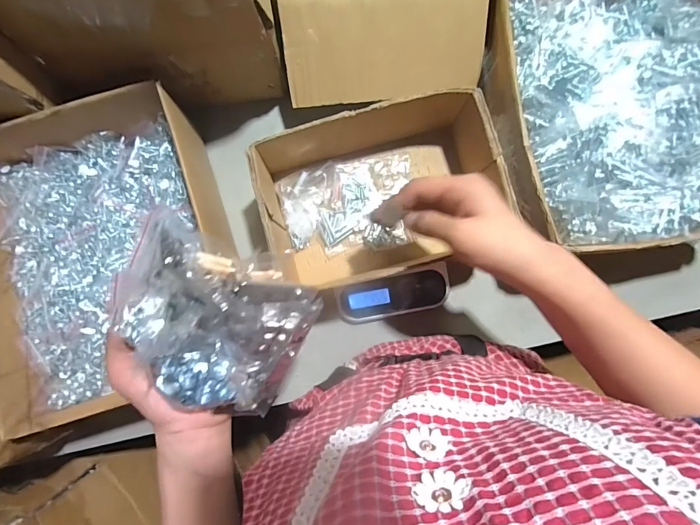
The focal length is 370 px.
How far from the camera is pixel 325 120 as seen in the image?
38.6 centimetres

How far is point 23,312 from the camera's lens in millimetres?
393

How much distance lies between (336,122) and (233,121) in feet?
0.610

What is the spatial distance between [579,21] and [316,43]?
0.290m

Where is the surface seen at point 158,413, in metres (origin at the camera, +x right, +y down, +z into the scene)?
(-0.149, 0.118, 0.289)

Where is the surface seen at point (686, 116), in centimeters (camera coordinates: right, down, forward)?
(33.9, -14.8, 38.4)

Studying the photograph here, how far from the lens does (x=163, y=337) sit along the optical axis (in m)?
0.273

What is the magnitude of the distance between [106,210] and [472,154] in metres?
0.440

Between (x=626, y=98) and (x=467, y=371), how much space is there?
340mm

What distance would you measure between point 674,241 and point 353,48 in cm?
39.1

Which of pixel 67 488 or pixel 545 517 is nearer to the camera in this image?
pixel 545 517

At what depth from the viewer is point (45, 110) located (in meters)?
0.381

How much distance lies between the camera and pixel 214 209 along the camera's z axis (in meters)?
0.441

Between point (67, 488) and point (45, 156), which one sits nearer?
point (45, 156)

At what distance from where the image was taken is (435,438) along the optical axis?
9.26 inches

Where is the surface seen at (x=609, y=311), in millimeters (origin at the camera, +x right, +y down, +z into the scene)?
(201, 38, 293)

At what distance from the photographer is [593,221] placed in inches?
15.36

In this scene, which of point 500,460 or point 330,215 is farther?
point 330,215

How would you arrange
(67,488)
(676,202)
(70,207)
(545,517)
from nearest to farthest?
(545,517)
(676,202)
(70,207)
(67,488)

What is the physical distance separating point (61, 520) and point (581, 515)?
0.601 m

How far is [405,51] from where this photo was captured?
432 mm

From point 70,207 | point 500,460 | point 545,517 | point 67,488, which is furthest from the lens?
point 67,488

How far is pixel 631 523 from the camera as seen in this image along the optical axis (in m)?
0.149
